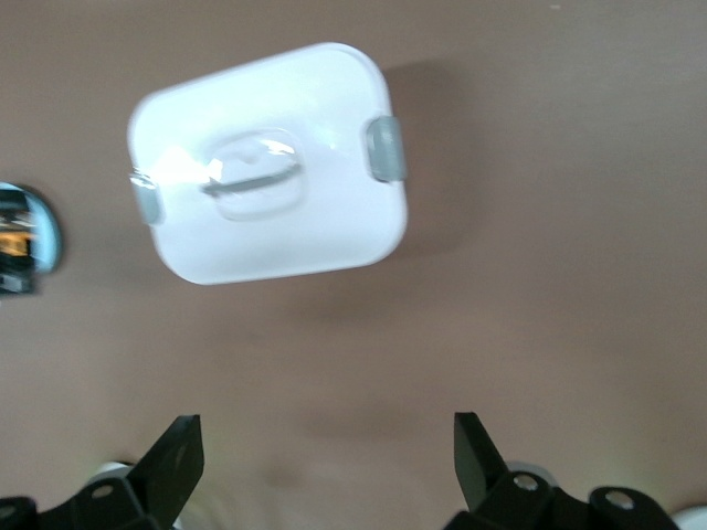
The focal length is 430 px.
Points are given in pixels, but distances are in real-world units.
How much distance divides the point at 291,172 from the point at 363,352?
1.070 ft

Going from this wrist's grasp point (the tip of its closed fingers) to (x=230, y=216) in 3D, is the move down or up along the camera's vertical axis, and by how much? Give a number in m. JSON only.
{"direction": "up", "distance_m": 0.120}

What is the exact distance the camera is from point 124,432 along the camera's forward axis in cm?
87.8

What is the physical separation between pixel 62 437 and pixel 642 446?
1.114m

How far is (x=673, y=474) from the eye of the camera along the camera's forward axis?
1.940 ft

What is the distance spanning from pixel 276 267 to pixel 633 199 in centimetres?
44.9

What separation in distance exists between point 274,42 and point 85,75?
0.347 metres

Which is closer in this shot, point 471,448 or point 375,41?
point 471,448

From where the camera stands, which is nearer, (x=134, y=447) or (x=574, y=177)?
(x=574, y=177)

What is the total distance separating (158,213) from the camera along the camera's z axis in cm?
54.0

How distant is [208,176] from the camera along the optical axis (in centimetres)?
51.0

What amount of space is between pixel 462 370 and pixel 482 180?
28.0cm

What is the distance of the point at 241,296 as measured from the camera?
0.719 metres

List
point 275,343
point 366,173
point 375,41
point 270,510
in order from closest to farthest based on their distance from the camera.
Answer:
point 366,173 < point 375,41 < point 275,343 < point 270,510

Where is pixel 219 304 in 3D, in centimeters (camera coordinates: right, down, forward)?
(-23.5, 6.4, 73.5)

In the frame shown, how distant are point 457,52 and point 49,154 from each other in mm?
721

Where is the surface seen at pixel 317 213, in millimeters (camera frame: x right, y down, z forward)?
(-43, -60, 484)

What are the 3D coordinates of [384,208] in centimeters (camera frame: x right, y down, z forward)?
(3.1, -6.3, 46.1)

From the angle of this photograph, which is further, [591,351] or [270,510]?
[270,510]

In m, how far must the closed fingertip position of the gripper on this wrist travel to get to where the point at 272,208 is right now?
0.369

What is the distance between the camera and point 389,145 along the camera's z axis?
440 mm

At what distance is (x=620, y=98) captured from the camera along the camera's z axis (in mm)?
506

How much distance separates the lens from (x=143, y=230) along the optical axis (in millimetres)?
743

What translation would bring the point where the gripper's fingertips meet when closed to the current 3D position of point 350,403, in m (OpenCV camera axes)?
(0.002, 0.167, 0.545)

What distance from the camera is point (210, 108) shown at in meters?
0.488

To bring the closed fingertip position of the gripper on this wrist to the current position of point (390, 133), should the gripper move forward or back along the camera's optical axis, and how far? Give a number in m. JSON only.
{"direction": "forward", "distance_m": 0.274}

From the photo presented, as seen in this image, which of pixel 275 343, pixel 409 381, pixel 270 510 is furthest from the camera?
pixel 270 510
